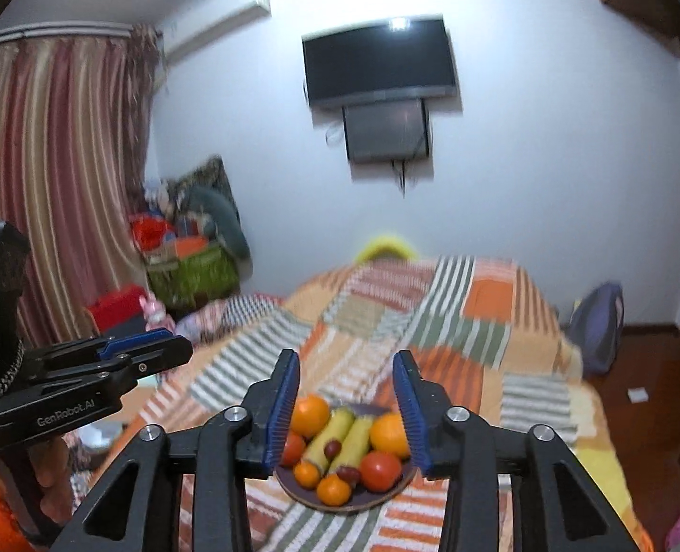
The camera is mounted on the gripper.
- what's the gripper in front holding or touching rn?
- It isn't holding anything.
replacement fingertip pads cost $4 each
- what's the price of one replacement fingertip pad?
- $4
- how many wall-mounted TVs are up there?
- One
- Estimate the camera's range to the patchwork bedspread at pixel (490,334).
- Approx. 51.7 cm.
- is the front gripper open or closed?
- Open
